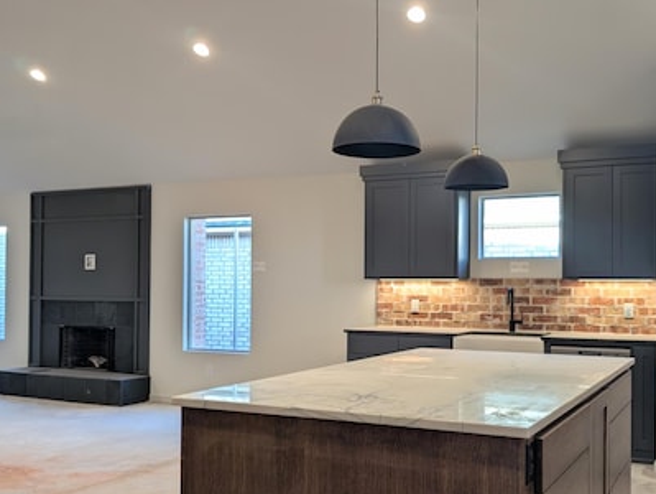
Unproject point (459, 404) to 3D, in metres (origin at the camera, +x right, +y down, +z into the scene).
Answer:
(0.43, 0.51, 2.36)

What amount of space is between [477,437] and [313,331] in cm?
574

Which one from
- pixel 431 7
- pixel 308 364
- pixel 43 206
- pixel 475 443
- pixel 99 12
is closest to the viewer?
pixel 475 443

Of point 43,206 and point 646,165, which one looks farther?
point 43,206

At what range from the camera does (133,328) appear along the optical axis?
351 inches

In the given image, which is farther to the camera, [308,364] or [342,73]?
[308,364]

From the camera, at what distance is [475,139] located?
6.19 m

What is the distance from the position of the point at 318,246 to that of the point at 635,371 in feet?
11.5

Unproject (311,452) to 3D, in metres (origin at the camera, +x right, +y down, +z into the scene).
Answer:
(-0.05, 0.64, 2.30)

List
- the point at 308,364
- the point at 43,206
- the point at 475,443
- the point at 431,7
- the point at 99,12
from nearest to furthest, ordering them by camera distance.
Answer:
1. the point at 475,443
2. the point at 431,7
3. the point at 99,12
4. the point at 308,364
5. the point at 43,206

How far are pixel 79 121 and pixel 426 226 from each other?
3.84 meters

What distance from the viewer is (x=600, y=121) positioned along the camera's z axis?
6074mm

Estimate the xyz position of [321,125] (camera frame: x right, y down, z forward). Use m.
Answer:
(-0.05, -1.12, 7.01)

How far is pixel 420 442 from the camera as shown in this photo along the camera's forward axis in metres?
2.14

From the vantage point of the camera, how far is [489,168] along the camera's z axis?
13.6 feet

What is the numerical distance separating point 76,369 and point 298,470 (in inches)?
299

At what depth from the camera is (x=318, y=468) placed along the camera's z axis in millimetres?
2279

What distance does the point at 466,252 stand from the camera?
6853 mm

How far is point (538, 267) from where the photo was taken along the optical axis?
6620mm

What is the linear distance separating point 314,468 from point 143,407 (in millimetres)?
6306

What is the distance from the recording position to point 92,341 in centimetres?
942

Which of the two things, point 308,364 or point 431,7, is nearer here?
point 431,7

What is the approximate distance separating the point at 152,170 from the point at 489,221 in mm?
3954
